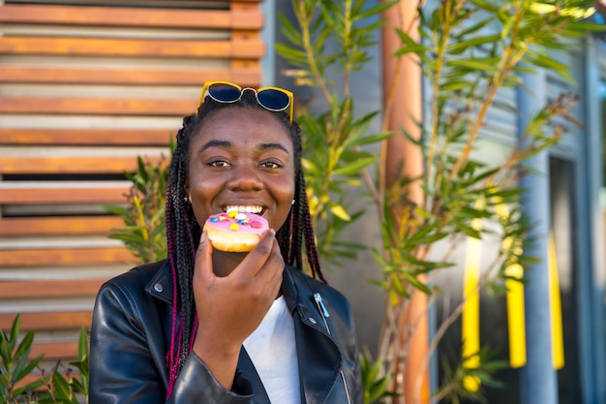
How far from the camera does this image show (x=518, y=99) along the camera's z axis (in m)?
4.05

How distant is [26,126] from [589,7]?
8.94 ft

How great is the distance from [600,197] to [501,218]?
3.12 m

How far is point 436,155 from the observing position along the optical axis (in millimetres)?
3201

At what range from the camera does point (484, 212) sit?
2900 mm

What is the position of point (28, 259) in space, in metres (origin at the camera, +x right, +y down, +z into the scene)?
(-1.35, 0.28, 3.21)

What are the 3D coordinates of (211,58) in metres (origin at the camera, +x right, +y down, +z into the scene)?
(-0.48, -0.76, 3.45)

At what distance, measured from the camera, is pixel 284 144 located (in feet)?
5.41

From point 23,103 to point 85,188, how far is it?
0.52 m

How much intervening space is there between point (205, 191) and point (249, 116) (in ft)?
0.73

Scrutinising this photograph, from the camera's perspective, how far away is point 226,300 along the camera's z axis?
1.19m

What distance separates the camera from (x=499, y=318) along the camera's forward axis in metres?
4.89

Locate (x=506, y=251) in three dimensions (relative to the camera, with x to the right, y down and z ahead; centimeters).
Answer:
(106, 26, 340)

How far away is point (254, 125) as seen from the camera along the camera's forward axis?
161 cm

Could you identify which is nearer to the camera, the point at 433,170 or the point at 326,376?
the point at 326,376

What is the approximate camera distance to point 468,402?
15.4ft

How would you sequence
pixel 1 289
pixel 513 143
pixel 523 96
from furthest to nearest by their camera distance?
pixel 513 143 > pixel 523 96 > pixel 1 289

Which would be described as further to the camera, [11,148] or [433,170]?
[433,170]

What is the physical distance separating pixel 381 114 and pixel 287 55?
1.11 m

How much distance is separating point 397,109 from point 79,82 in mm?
1648

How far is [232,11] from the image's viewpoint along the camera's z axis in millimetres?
3412

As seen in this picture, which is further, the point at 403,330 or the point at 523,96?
the point at 523,96

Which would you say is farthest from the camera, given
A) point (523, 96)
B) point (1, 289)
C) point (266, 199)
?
point (523, 96)
